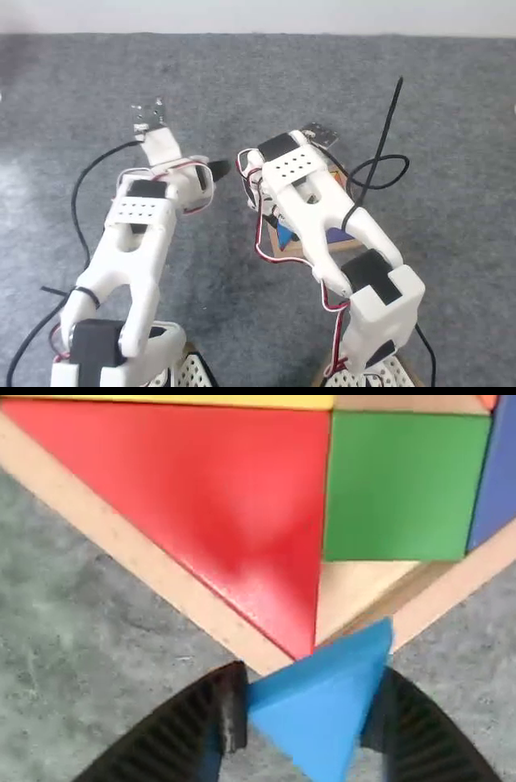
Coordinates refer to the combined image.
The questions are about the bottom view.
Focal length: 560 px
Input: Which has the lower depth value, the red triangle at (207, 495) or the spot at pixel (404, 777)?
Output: the spot at pixel (404, 777)
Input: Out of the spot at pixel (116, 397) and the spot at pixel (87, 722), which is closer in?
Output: The spot at pixel (116, 397), it seems.
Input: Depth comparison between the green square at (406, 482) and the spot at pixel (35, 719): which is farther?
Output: Looks like the spot at pixel (35, 719).
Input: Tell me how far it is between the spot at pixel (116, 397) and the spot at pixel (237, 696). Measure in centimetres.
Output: About 6.6 centimeters, straight-line.
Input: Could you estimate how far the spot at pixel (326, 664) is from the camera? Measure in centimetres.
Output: Roughly 11.0 centimeters from the viewpoint.
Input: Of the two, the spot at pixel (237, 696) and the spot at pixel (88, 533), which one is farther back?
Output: I'd go with the spot at pixel (88, 533).
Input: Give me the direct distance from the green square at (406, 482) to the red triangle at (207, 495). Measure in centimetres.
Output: About 4.6 centimeters, straight-line.
